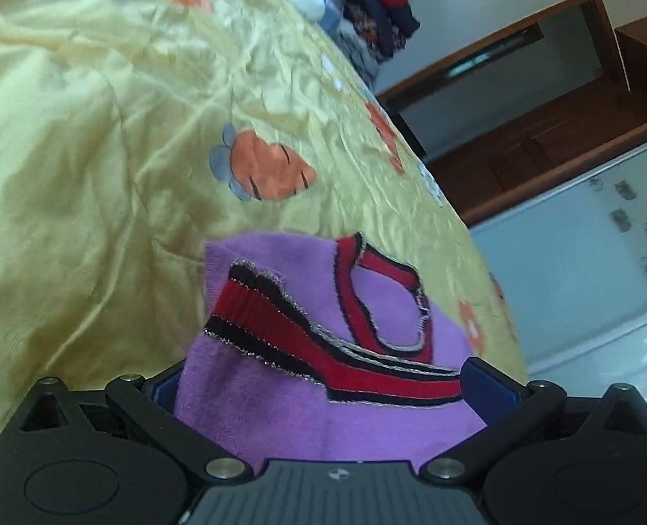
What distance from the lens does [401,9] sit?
1.641 metres

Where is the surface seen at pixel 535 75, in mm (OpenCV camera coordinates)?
(1756, -1590, 2510)

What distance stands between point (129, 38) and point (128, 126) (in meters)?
0.066

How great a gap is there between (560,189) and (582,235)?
0.294 m

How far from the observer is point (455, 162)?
8.811 ft

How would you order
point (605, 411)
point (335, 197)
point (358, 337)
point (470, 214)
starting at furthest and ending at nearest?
1. point (470, 214)
2. point (335, 197)
3. point (358, 337)
4. point (605, 411)

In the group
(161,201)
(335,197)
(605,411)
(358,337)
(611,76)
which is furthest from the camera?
(611,76)

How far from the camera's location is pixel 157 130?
0.501 feet

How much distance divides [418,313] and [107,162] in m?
0.287

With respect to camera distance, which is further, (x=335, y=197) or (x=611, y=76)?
(x=611, y=76)

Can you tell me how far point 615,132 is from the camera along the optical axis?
182.1cm

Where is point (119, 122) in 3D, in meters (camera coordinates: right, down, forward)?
(-0.085, -0.058, 0.132)

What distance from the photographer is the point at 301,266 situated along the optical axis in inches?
8.22

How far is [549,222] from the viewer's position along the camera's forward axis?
1410mm

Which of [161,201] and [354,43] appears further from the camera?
[354,43]

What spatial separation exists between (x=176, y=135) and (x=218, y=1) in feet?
0.628

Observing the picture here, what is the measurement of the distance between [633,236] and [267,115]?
4.916 feet

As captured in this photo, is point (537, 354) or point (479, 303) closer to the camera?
point (479, 303)

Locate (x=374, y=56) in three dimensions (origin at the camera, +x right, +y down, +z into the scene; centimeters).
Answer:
(26.8, -112.4, 182.5)

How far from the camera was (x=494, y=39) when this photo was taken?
197.7 centimetres

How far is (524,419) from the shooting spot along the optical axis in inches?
2.69

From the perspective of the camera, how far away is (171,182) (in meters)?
0.155

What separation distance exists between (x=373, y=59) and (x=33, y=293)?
2102mm
